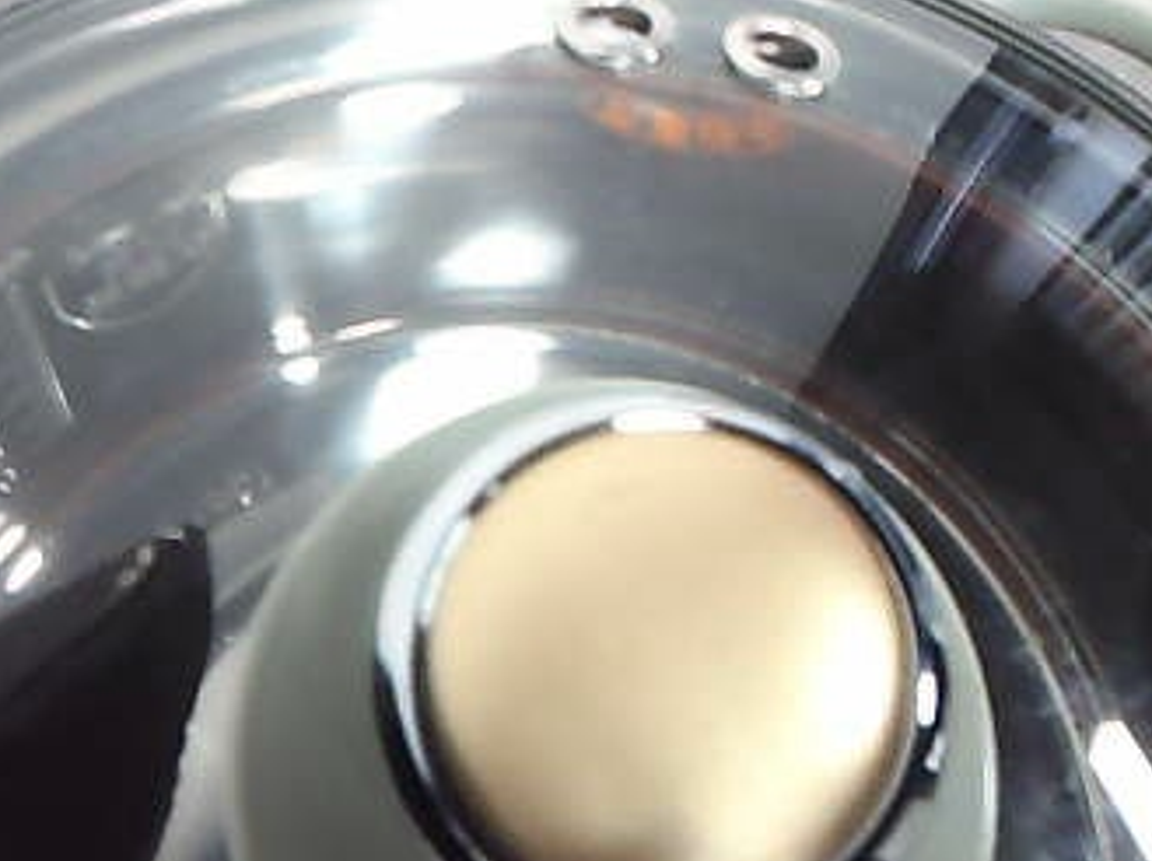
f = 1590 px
Input: The round knob less wide than 3 centimetres? Yes or no?
Output: no
